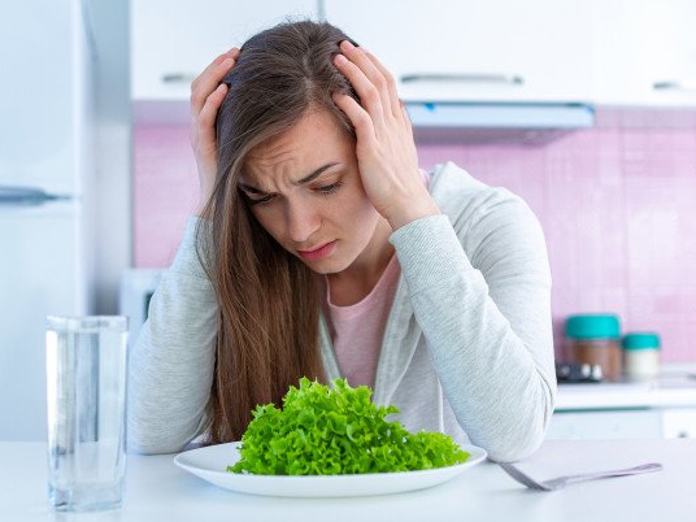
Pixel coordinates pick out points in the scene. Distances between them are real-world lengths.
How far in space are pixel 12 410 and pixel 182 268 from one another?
3.44 ft

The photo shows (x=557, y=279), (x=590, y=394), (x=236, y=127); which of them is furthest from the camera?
(x=557, y=279)

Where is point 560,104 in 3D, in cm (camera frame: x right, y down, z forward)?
(58, -43, 268)

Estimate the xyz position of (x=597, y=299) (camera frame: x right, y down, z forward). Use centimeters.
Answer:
(77, 12, 301)

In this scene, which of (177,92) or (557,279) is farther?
(557,279)

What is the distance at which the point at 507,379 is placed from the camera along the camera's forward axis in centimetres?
111

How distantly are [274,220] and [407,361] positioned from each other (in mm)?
314

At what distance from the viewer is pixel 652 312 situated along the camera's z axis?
9.96 ft

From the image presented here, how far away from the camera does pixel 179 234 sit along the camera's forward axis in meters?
2.80

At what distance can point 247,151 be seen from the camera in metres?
1.21

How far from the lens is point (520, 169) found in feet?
9.87

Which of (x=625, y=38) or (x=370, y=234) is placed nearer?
(x=370, y=234)

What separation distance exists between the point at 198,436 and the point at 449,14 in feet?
5.21

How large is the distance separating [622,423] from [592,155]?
981 millimetres

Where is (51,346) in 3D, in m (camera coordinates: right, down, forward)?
(-0.23, 0.07, 0.75)

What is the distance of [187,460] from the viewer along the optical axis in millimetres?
962

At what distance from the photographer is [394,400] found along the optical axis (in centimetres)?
149

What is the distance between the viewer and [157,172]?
2813 mm

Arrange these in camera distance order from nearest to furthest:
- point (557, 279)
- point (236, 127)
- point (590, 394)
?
point (236, 127), point (590, 394), point (557, 279)

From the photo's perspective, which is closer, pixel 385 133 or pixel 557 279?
pixel 385 133

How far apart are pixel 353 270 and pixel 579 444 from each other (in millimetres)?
543

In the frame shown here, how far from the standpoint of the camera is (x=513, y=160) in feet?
9.87

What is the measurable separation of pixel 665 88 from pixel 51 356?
2.28 metres
